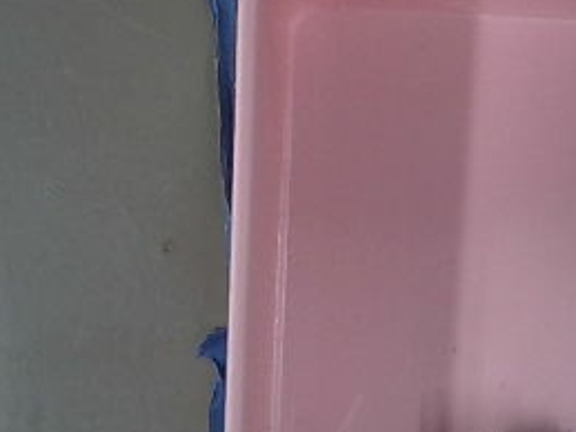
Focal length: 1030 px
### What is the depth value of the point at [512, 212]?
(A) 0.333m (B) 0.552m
(A)

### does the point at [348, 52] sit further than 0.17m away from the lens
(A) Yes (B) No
(A)

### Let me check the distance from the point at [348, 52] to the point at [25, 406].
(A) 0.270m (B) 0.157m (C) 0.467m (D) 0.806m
(B)

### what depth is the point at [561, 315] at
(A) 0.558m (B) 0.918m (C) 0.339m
(C)

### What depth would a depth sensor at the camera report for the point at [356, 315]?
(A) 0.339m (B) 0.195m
(A)

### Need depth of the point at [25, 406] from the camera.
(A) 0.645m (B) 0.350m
(B)

